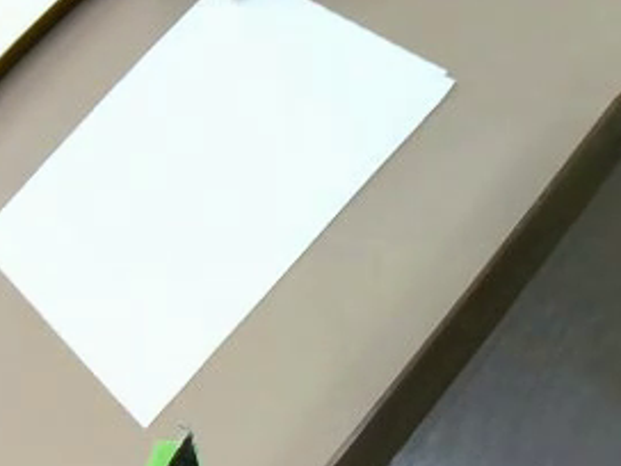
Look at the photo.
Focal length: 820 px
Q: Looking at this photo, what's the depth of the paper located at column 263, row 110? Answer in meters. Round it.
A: approx. 0.55 m
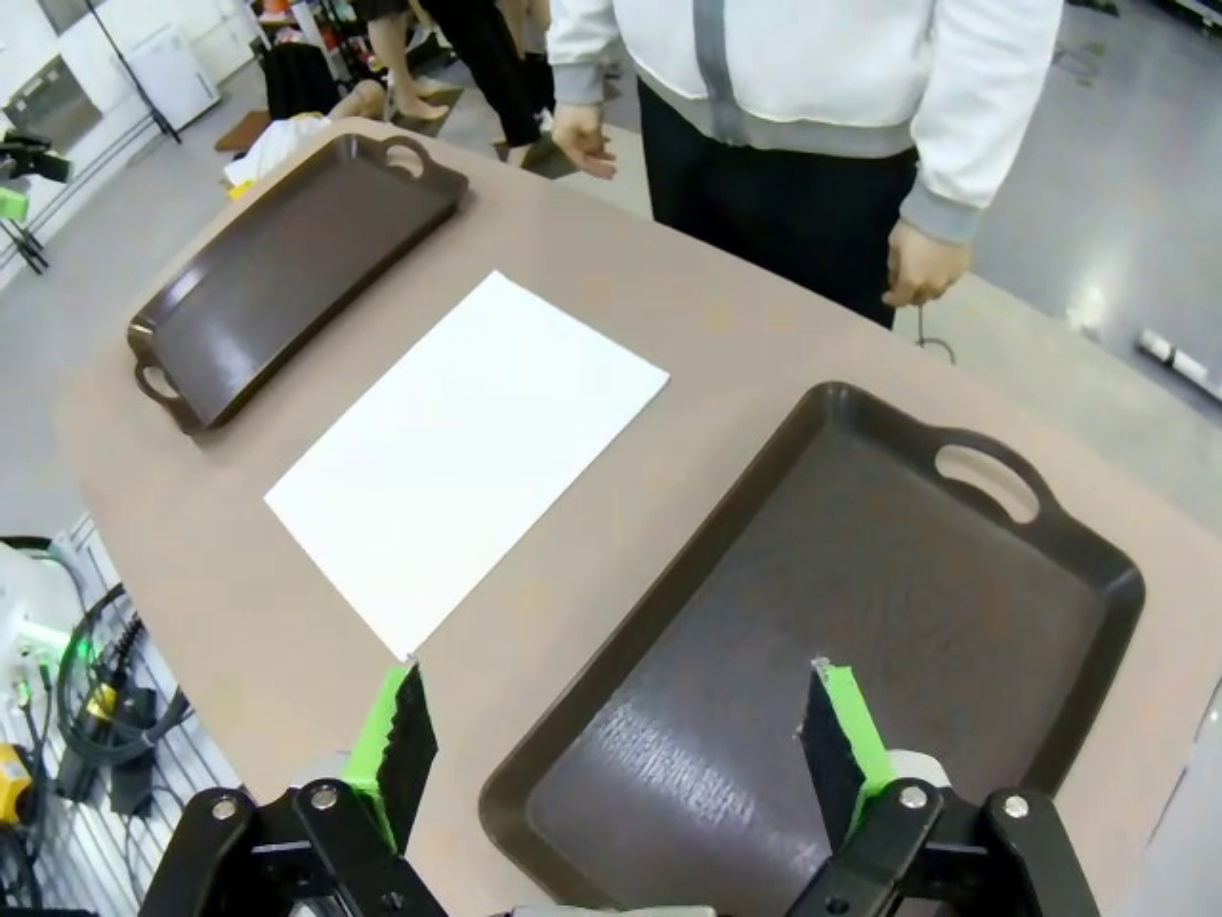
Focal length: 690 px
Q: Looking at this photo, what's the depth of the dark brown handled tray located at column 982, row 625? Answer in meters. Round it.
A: approx. 0.40 m
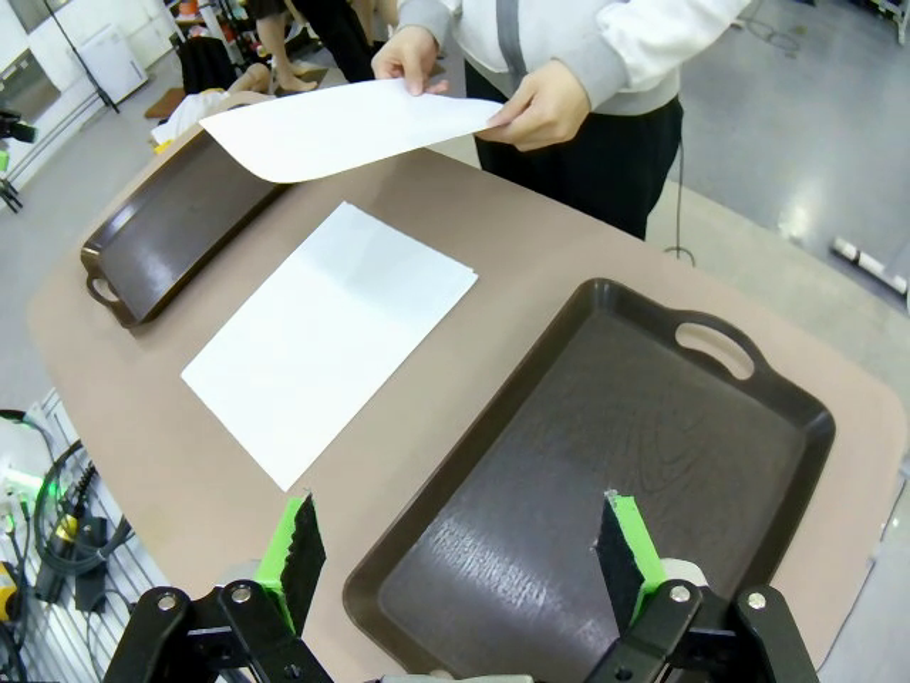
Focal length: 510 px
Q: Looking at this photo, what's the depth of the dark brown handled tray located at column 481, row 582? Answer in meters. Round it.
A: approx. 0.39 m
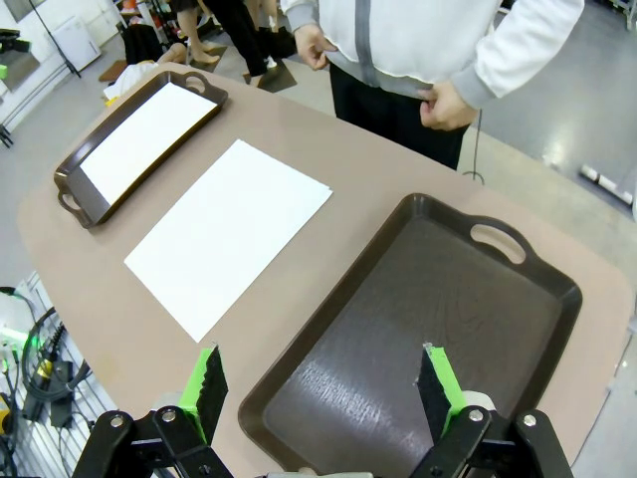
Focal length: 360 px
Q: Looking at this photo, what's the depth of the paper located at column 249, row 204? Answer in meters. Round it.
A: approx. 0.55 m
